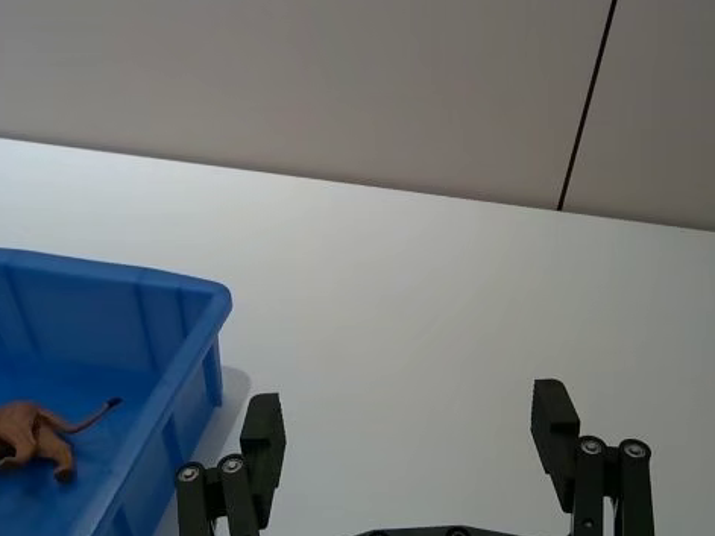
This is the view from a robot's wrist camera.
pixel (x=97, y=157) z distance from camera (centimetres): 58.6
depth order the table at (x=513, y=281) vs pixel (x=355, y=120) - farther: pixel (x=355, y=120)
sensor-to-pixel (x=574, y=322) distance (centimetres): 42.0
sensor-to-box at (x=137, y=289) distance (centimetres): 32.6
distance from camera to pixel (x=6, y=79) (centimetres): 58.4
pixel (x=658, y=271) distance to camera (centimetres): 47.5
